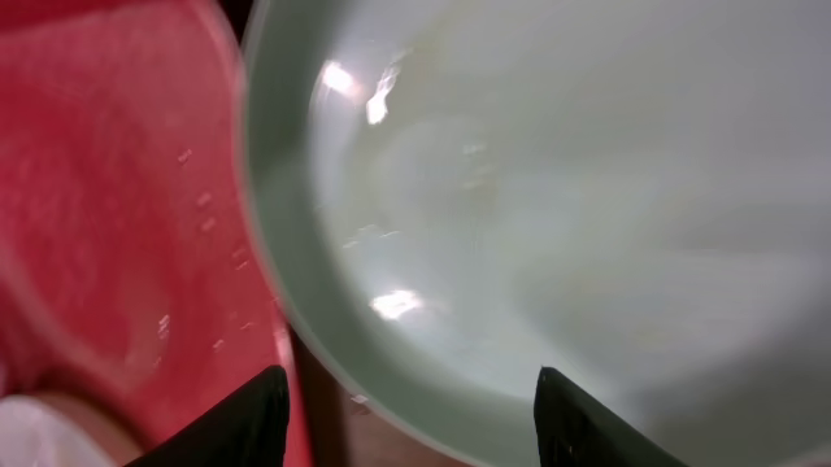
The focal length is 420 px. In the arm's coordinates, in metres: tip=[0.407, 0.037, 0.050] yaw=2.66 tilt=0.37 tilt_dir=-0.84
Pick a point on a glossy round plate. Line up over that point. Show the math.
Glossy round plate: at (540, 164)
Where the gripper would land: (470, 284)
Offset right in the image ≈ 0.020 m
Offset up in the image ≈ 0.043 m
Image right, in the arm's axes = (cos(yaw), sin(yaw)) = (cos(2.66), sin(2.66)) = (-0.886, 0.463)
Image up, in the arm's axes = (-sin(yaw), cos(yaw)) = (-0.463, -0.886)
Move = offset right × image right + offset up × image up = 0.020 × (-0.886, 0.463) + 0.043 × (-0.463, -0.886) = (-0.038, -0.029) m
New position = tip + move = (0.407, 0.037) + (-0.038, -0.029) = (0.369, 0.008) m
Length of the move = √((-0.038)² + (-0.029)²) = 0.048 m
Already lined up (within 0.02 m)? 0.048 ≥ 0.02, so no
